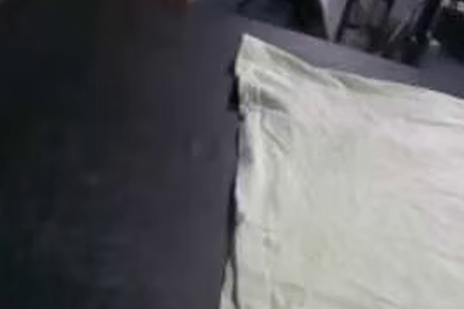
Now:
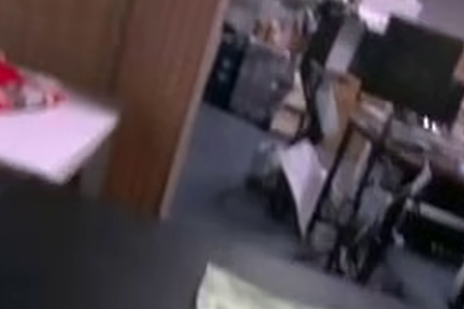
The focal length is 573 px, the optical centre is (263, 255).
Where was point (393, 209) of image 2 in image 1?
[431, 3]
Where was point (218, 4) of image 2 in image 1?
out of view
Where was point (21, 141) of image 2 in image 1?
out of view
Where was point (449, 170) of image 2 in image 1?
out of view
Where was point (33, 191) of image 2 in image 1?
out of view
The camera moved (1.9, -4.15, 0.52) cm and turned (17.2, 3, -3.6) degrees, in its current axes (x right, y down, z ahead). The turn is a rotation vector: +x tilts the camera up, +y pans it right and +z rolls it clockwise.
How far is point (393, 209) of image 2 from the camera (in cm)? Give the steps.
In image 1: (431, 3)
Lens distortion: small
Without the rotation = (431, 3) rotated by (-17.2, -3, 3.6) degrees = (396, 200)
Disparity in y = 200 − 209 = -9 px, too small to triangulate
Depth by eye ≈ 233.9 cm
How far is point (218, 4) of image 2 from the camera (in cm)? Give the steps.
In image 1: out of view, so can't triangulate
Depth by eye ≈ 94.8 cm
